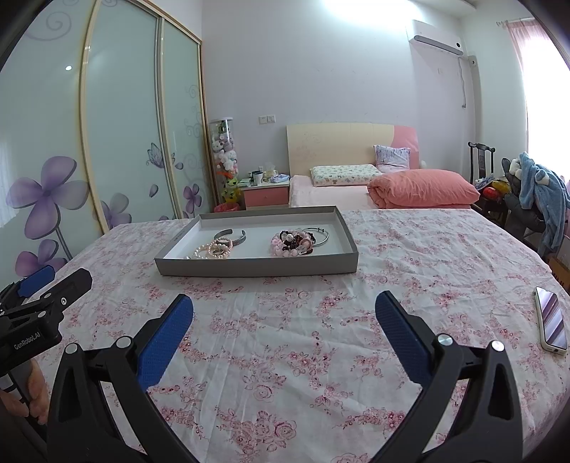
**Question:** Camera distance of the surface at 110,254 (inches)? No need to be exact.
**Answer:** 16 inches, roughly.

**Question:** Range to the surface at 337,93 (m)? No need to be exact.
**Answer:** The depth is 1.96 meters.

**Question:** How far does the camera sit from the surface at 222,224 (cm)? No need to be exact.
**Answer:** I'd say 50 centimeters.

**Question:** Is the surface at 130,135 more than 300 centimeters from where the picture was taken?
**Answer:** Nope

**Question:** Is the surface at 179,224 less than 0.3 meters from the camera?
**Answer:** Nope

